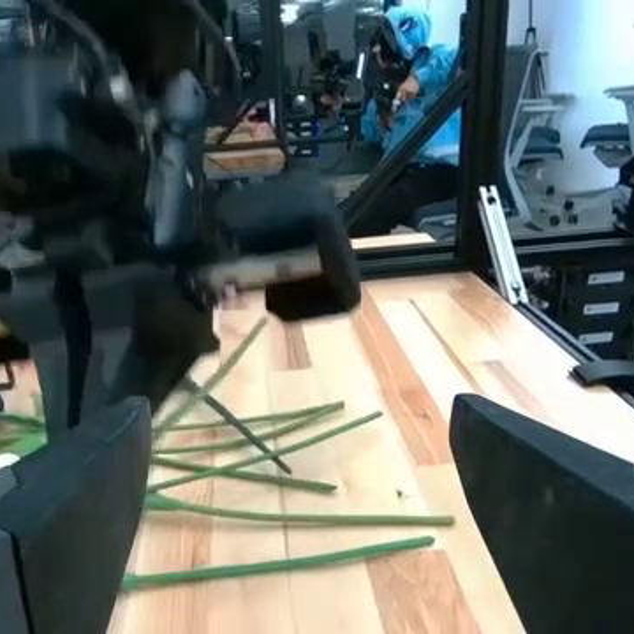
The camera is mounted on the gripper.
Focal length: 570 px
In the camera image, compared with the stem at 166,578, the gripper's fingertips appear higher.
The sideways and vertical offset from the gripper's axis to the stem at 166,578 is 0.06 metres to the left and 0.19 metres down.
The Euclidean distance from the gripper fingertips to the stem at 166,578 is 0.25 metres.
